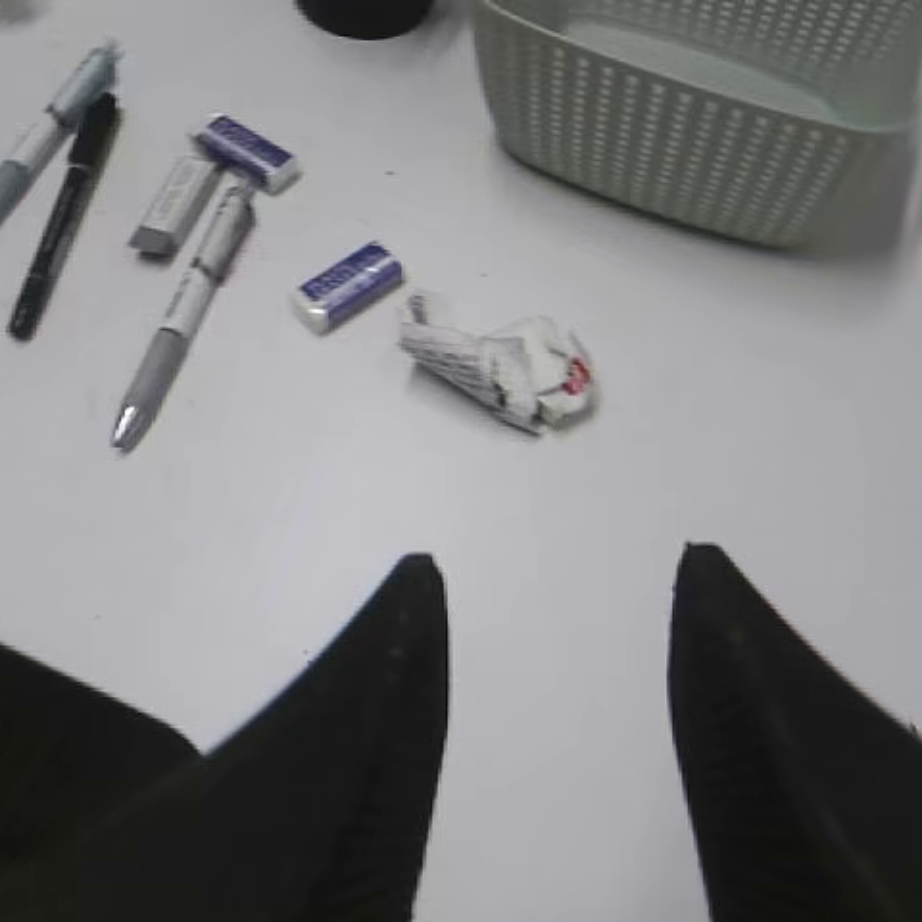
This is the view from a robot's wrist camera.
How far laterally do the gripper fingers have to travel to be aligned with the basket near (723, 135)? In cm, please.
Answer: Close to 7.4 centimetres to the right.
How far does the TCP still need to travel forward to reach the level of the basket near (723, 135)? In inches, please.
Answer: About 12.3 inches, forward only.
